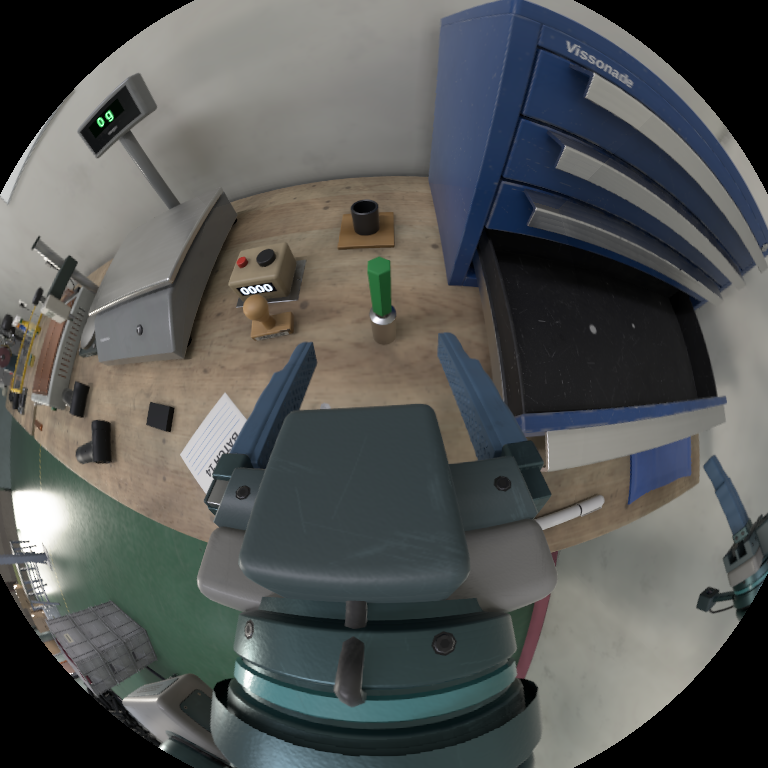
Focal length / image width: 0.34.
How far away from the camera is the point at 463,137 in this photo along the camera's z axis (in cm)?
17.6

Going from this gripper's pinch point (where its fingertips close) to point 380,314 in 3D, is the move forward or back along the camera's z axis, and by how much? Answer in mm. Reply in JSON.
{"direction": "forward", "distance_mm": 90}

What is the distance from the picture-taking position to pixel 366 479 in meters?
0.037

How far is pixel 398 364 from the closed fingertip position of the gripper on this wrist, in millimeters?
150

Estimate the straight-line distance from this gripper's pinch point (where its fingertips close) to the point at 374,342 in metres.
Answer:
0.160

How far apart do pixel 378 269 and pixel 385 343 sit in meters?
0.129

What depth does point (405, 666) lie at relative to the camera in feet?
0.063

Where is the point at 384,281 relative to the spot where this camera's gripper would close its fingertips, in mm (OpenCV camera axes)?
(6, -63, 38)

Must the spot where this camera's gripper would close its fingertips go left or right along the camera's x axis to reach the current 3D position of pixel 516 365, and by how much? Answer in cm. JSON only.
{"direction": "right", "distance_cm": 12.8}

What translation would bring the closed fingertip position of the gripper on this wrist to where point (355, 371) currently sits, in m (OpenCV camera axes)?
(-0.030, 0.008, 0.148)

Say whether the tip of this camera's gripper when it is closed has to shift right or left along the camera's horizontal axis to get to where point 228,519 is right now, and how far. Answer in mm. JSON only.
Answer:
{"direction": "left", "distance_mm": 34}

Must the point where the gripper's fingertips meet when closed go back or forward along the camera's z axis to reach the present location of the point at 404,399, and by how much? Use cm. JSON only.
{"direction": "forward", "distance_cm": 13.7}

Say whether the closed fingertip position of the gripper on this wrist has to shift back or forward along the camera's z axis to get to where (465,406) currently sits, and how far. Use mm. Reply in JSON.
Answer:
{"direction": "back", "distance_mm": 57}

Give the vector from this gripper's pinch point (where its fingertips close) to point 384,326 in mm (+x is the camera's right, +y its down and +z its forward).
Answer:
(6, -38, 106)

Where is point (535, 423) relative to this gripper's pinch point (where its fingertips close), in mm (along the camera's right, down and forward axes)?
(127, 55, 15)

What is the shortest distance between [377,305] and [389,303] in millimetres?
12

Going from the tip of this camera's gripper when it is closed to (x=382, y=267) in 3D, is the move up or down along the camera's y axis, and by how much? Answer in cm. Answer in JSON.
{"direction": "up", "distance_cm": 7.1}

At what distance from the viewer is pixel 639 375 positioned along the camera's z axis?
26.2 centimetres

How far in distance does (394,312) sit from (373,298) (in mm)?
44

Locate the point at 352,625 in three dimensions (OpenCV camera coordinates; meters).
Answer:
(-0.004, 0.034, 0.025)
